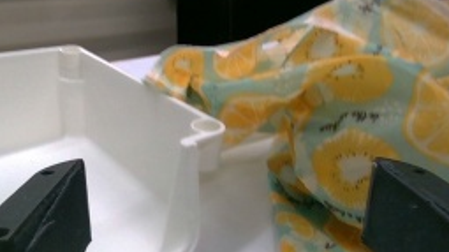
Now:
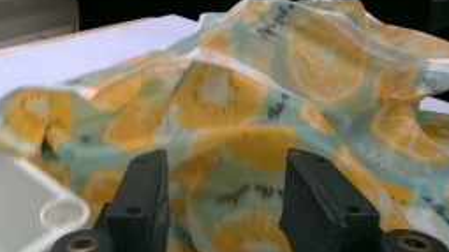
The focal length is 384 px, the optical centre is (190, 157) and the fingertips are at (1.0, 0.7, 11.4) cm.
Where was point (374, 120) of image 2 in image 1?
out of view
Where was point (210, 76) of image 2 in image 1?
[319, 40]
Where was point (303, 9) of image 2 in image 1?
out of view
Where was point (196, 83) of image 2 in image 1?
[308, 46]
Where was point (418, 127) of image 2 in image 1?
out of view
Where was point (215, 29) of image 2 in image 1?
[325, 4]
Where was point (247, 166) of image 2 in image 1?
[345, 101]
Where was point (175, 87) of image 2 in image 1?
[290, 48]
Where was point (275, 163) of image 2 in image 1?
[370, 95]
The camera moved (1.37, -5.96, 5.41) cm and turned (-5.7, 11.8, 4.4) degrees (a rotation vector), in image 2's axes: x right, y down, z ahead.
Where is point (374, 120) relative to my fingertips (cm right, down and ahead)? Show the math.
In image 1: out of view, so can't triangulate
Estimated depth ≈ 20.2 cm
Right of the camera = (x − centre x) × depth ÷ focal length = (374 − 190) × 20.2 ÷ 384 = 9.7 cm
Down from the camera = (y − centre y) × depth ÷ focal length = (120 − 157) × 20.2 ÷ 384 = -1.9 cm
From the fingertips = (right, down, depth) − fingertips = (9.7, -1.9, 20.2) − (1.0, 0.7, 11.4) = (8.7, -2.6, 8.8) cm
Between the fingers? no
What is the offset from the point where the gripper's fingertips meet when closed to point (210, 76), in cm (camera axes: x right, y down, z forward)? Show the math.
In image 1: (319, 40)
Lens distortion: small
With the camera's turn undone = (319, 40) rotated by (5.7, -11.8, -4.4) degrees = (228, -4)
Parallax in y = -4 − 76 = -80 px
Pixels from centre = -4 − 157 = -161 px
Depth = (focal length × move down − pixels from centre × move ahead) ÷ parallax = (384 × (-5.96) − (-161) × 5.41) ÷ (-80) = (-2288.64 − (-871.01)) ÷ (-80) = -1417.63 ÷ (-80) = 17.7 cm
Right of the camera = (x − centre x) × depth ÷ focal length = (210 − 190) × 17.7 ÷ 384 = 0.9 cm
Down from the camera = (y − centre y) × depth ÷ focal length = (76 − 157) × 17.7 ÷ 384 = -3.7 cm
From the fingertips = (right, down, depth) − fingertips = (0.9, -3.7, 17.7) − (1.0, 0.7, 11.4) = (-0.1, -4.4, 6.3) cm
Between the fingers? no
